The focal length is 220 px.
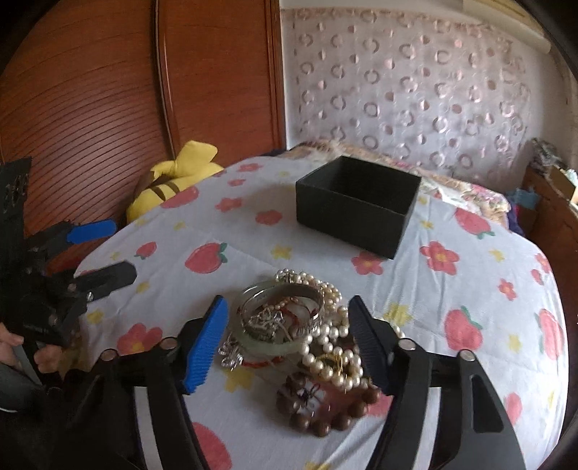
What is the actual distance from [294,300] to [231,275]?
73 mm

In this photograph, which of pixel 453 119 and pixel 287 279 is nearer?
pixel 287 279

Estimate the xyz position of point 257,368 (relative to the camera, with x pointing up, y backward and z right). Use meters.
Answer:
(-0.091, -0.145, -0.023)

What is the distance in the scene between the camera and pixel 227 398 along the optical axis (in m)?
0.126

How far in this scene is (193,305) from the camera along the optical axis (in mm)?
190

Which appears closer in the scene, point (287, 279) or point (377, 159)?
point (287, 279)

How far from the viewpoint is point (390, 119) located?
1595mm

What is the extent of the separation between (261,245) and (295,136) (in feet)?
7.441

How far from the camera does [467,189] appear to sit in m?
0.918

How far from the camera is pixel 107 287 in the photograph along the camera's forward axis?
10.4cm

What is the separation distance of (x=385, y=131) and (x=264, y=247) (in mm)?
1988

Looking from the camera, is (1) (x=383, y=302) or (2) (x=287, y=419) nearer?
(2) (x=287, y=419)

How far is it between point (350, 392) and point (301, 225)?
199mm

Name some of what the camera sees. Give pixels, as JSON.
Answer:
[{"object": "pearl necklace", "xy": [330, 346]}]

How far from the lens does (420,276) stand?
7.89 inches

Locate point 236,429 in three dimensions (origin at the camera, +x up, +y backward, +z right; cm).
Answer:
(-12.4, -10.8, -3.5)

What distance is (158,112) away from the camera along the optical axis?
2.117 ft

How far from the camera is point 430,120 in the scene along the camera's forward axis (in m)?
1.389
